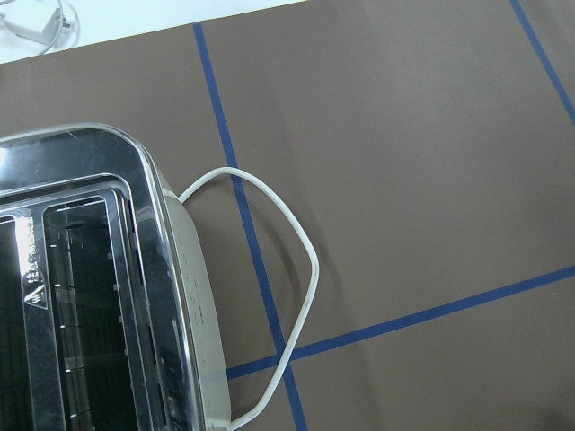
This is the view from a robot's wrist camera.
- Please verify whether the lens is less than 30 cm from pixel (43, 230).
- Yes.
- What's the depth to pixel (170, 41)?
- 49.5 cm.
- depth from camera for pixel (196, 189)
- 44.7 cm.
- From this vantage point, how far off is pixel (279, 109)?
- 47.7 cm.
